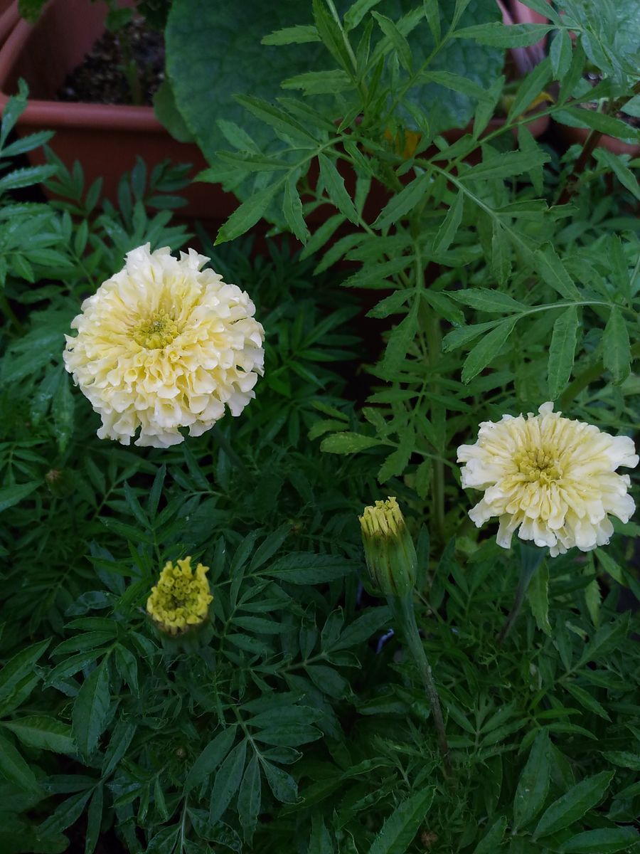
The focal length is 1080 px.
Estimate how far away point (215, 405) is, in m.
0.388
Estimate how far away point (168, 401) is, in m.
0.381
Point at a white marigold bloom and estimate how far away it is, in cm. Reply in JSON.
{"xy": [165, 349], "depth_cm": 38.3}
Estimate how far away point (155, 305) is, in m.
0.398
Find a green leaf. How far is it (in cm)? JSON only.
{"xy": [533, 781], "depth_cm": 37.2}
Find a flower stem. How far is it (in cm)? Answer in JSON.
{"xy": [423, 667], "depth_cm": 37.7}
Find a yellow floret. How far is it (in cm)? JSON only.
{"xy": [180, 597], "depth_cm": 35.5}
